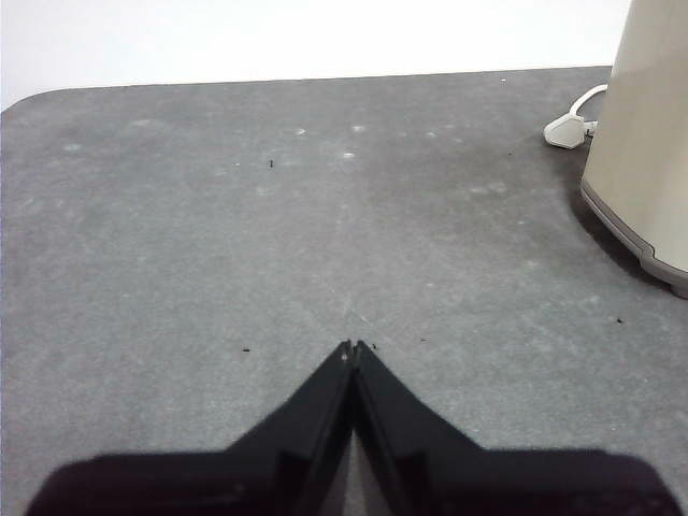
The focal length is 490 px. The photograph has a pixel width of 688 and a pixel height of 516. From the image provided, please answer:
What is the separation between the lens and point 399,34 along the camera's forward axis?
26.80 inches

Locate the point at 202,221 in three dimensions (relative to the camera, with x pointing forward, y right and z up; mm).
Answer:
(386, -118, 29)

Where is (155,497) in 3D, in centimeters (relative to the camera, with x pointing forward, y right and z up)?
(5.2, -2.1, -2.5)

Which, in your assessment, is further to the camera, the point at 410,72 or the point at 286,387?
the point at 410,72

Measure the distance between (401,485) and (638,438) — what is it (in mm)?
212

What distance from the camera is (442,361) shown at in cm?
26.7

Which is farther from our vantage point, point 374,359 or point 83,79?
point 83,79

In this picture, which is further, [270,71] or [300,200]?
[270,71]

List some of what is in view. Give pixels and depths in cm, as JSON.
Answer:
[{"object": "toaster", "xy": [644, 140], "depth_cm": 29.6}, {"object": "white plug", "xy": [567, 129], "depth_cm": 48.7}]

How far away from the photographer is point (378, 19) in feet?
2.187

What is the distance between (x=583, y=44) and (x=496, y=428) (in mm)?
679

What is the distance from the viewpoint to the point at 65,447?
0.228 metres

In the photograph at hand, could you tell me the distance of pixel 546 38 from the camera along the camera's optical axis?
27.78 inches

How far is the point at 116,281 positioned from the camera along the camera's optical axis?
328 mm

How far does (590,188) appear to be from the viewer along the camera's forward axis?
0.361 meters

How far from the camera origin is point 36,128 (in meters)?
0.552

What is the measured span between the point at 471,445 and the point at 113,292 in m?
0.292

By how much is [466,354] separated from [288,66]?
54.9 cm
